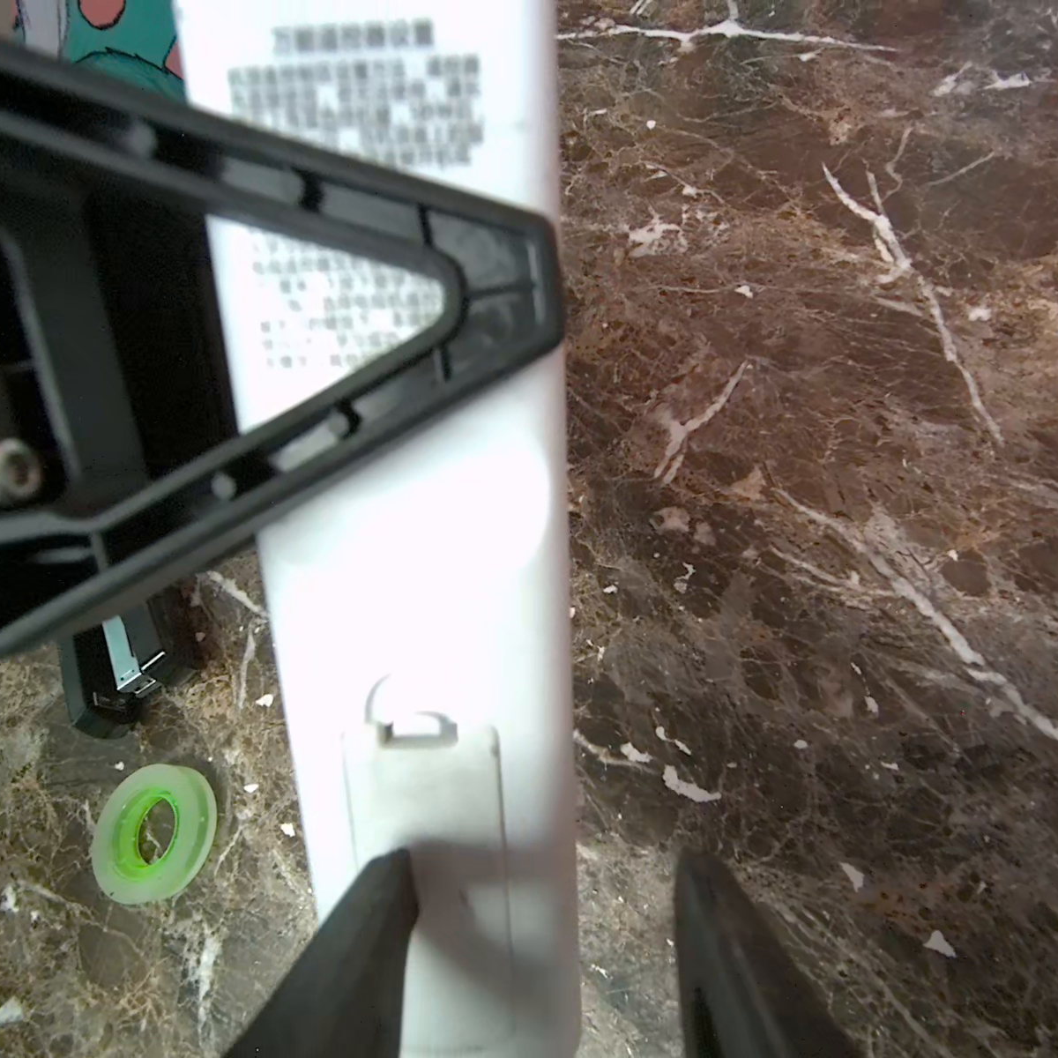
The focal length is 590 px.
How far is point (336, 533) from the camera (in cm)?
8.6
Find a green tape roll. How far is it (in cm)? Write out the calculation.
Location: (152, 830)
Edges: (95, 823), (213, 847)
Size in pixels = √((213 − 95)² + (847 − 823)²) = 120 px
Physical size ≈ 5.4 cm
Depth = focal length × physical size / size in pixels = 590 × 5.4 / 120 = 26.6 cm
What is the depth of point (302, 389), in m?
0.082
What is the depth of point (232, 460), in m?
0.074
